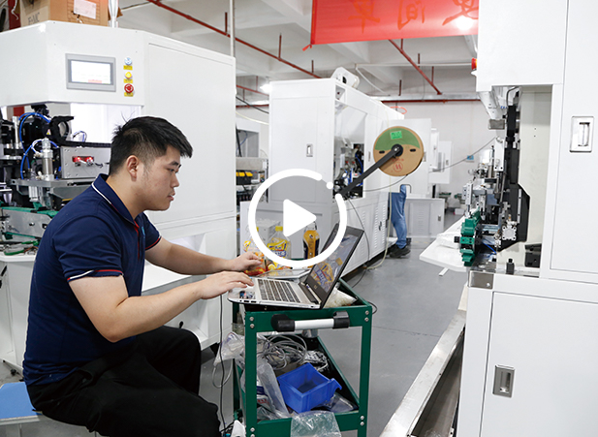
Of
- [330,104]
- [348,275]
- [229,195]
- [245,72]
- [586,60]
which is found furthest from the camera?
[245,72]

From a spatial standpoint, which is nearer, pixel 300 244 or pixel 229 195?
pixel 229 195

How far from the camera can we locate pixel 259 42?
7114 mm

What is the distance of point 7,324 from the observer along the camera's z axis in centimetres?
241

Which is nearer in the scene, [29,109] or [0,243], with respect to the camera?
[0,243]

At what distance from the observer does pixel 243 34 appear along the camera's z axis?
673cm

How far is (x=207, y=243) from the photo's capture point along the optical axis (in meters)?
2.65

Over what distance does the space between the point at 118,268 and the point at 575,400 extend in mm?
1475

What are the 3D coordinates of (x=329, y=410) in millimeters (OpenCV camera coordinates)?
(111, 708, 1587)

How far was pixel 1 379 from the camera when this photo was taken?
2.27 m

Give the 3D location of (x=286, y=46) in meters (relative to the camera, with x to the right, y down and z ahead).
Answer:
(-0.22, -2.98, 7.47)

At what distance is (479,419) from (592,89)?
1.12m

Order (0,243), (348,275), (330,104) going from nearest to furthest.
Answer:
(0,243) → (330,104) → (348,275)

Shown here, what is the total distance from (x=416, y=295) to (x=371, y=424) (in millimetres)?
2193

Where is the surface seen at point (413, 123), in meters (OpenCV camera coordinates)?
(1.44, -1.20, 5.43)

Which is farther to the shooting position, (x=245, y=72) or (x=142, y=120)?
(x=245, y=72)

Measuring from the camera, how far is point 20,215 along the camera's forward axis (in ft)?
7.30

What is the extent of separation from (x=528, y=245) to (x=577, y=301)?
0.76ft

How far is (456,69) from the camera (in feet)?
30.2

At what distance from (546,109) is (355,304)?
3.06 feet

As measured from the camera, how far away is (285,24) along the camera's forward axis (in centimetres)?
644

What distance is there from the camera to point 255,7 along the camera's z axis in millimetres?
5256

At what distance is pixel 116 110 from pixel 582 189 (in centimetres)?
244
